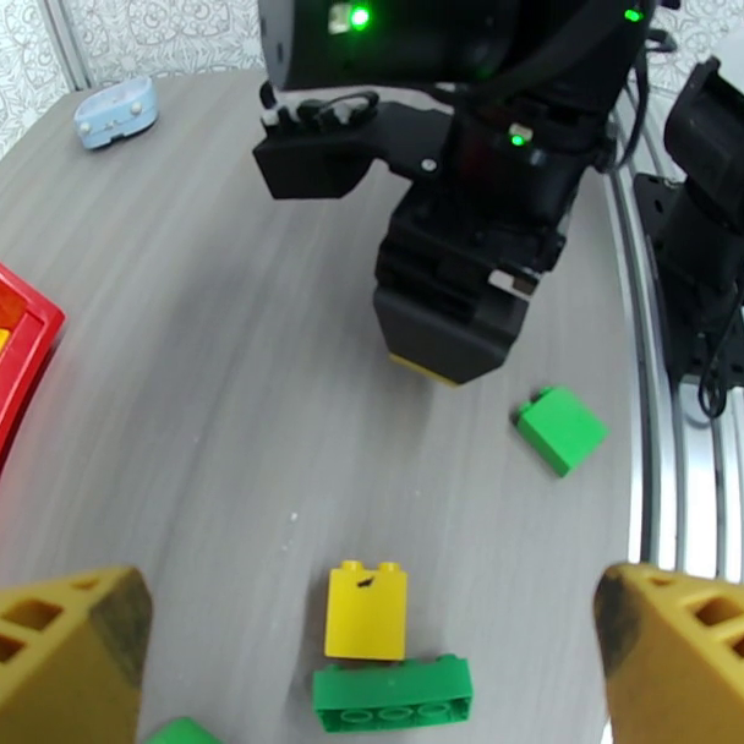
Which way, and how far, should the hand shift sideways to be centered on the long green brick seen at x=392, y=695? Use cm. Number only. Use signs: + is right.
+1.0

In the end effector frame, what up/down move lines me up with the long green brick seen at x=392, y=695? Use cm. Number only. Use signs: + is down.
+11.0

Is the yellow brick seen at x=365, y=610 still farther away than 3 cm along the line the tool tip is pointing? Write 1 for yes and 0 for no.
1

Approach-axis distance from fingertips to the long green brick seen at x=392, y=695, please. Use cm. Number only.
2.9

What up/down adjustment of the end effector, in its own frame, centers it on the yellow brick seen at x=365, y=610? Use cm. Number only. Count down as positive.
+9.4

